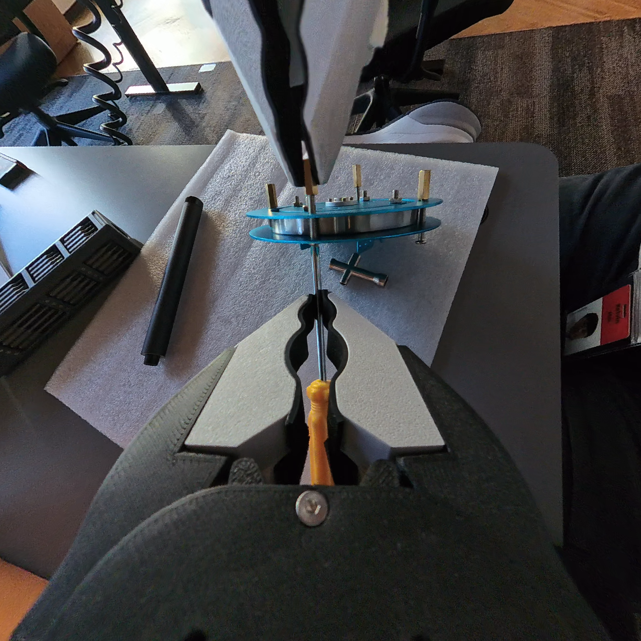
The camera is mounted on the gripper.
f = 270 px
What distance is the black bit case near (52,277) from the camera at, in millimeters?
I'd say 227 mm.
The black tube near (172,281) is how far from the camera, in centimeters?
Depth: 22.4 cm.
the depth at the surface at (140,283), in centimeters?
Approximately 25.0 cm.
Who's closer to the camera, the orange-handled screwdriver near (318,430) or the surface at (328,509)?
I'd say the surface at (328,509).
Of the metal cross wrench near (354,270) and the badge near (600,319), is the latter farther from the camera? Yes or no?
yes
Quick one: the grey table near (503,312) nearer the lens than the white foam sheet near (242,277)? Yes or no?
yes
